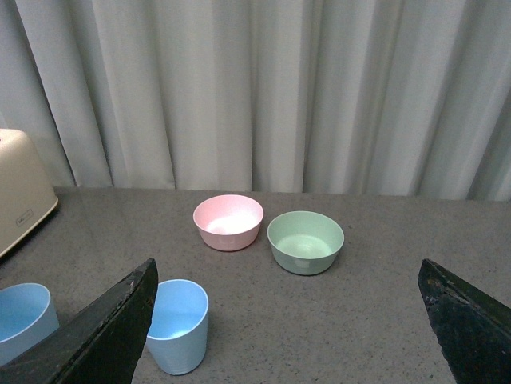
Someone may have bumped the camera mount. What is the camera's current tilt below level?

~30 deg

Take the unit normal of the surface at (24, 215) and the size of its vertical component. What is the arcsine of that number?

~0 deg

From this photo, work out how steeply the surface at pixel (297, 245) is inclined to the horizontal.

~10 deg

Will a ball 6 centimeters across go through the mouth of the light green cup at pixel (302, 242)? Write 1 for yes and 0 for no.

1

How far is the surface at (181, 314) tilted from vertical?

~11 deg

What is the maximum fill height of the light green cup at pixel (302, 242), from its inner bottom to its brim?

~4 centimeters

